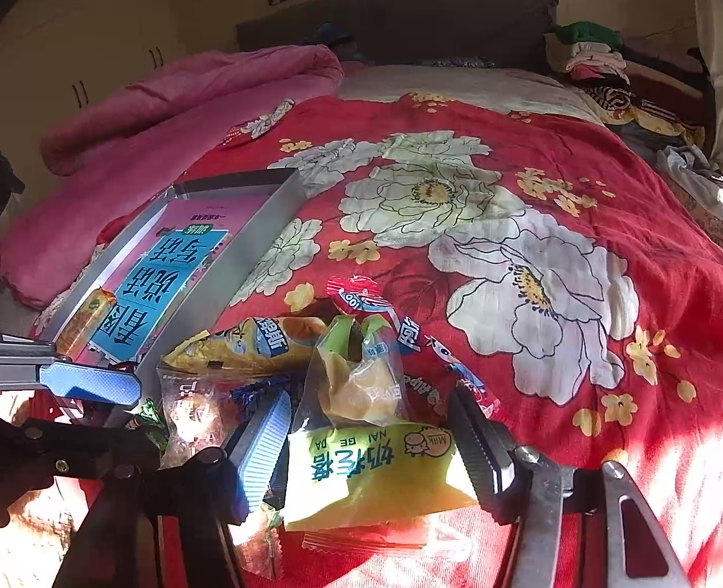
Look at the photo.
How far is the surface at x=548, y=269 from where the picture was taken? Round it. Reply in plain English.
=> Close to 17 centimeters.
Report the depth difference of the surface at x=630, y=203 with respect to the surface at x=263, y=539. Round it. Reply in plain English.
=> Roughly 12 centimeters farther from the camera.
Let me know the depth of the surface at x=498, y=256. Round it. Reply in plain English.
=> 18 centimeters or so.
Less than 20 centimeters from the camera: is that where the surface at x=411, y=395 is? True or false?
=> True
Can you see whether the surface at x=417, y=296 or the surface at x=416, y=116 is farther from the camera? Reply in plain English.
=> The surface at x=416, y=116 is further away.
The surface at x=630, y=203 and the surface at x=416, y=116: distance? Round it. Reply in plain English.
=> Looks like 37 centimeters.
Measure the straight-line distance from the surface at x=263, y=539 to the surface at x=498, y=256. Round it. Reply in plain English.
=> Approximately 20 centimeters.
